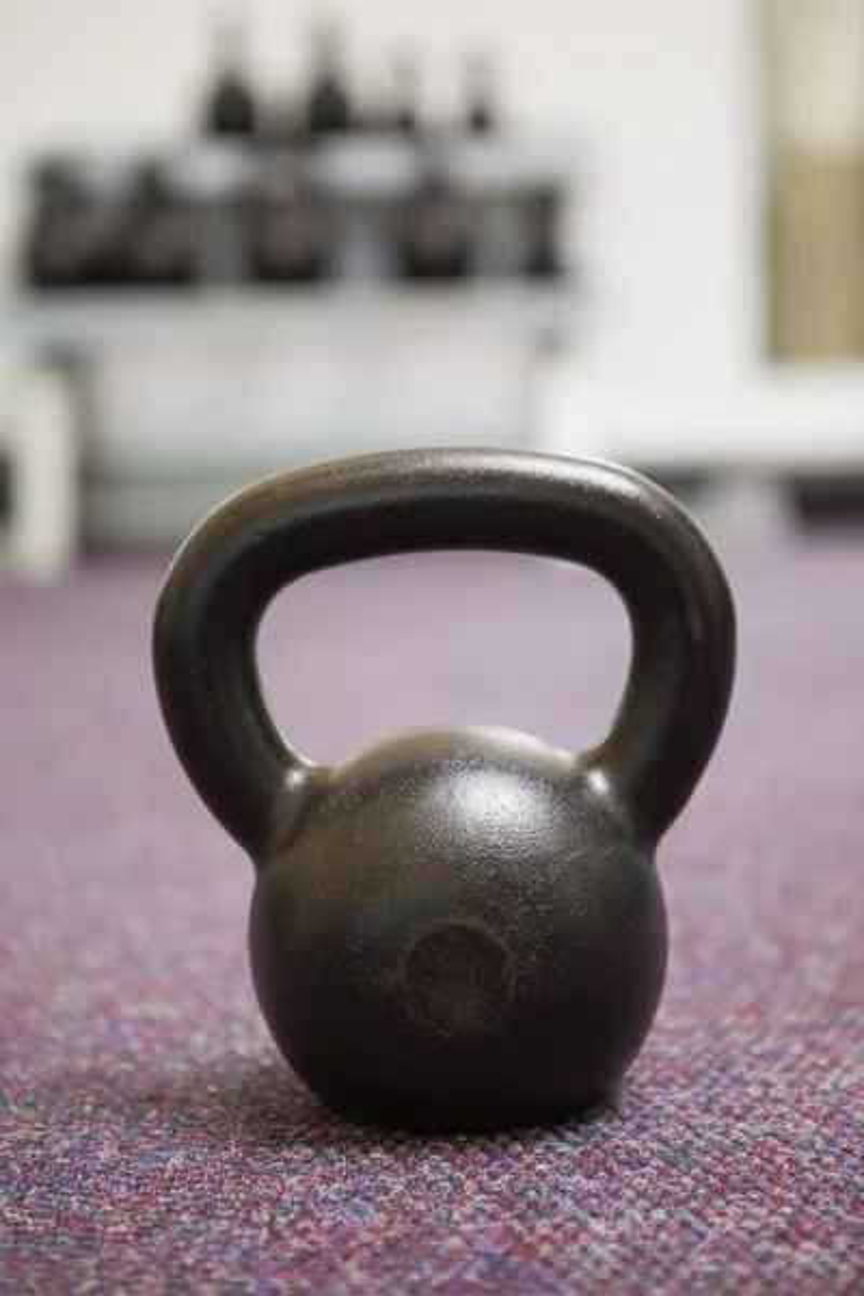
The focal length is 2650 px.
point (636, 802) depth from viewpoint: 0.911 m
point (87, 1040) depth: 1.029 m
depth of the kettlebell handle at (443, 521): 0.876 m
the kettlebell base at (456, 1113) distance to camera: 0.874 m
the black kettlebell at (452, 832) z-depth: 0.879 m
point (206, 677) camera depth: 0.899 m
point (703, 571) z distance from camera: 0.891 m
